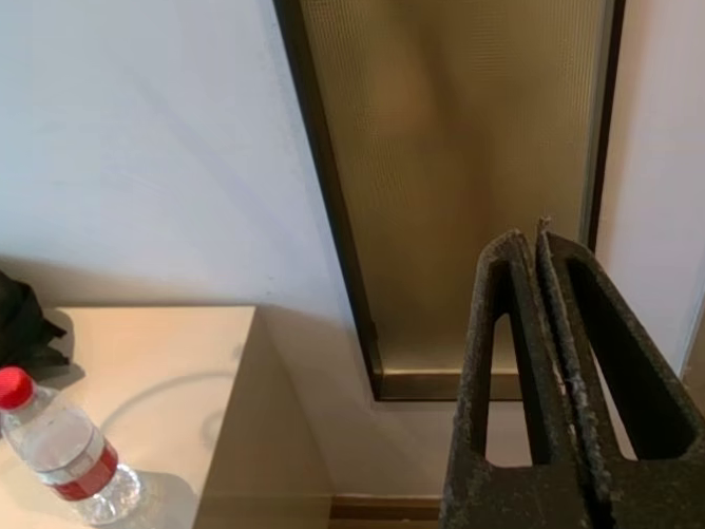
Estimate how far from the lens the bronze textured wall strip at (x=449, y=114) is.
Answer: Approximately 0.637 meters
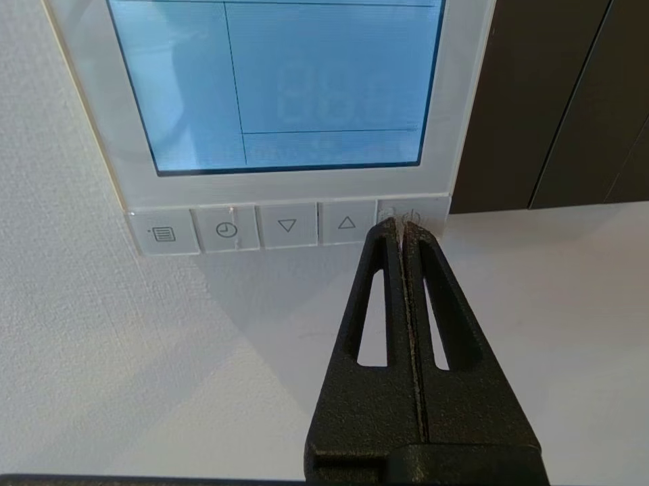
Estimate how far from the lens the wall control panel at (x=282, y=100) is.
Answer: Approximately 0.096 meters
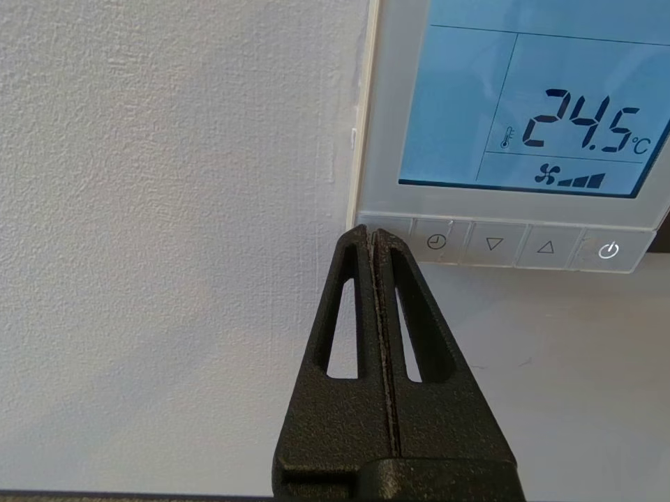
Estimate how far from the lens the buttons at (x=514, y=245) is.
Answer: Approximately 0.126 meters
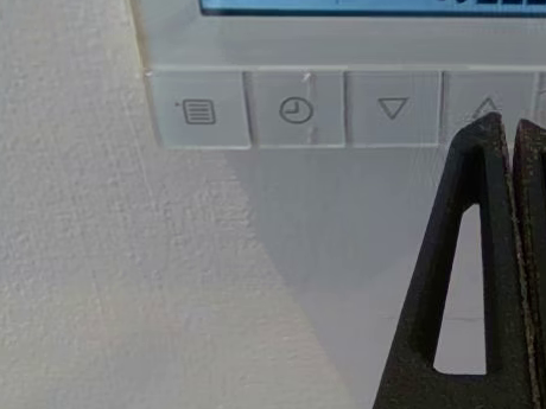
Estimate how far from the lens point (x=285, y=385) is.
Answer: Approximately 0.196 meters
